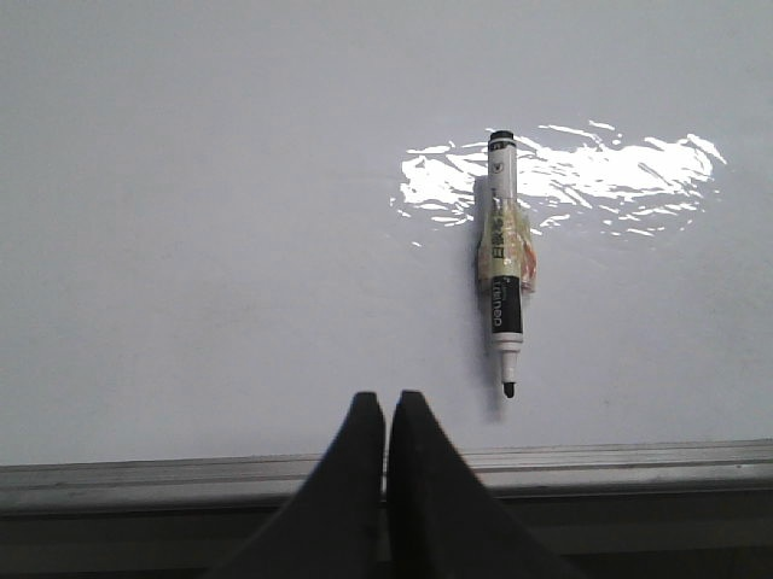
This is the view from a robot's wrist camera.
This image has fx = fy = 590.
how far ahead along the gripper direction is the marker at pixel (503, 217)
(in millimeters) 190
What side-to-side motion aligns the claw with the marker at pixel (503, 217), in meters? right 0.061
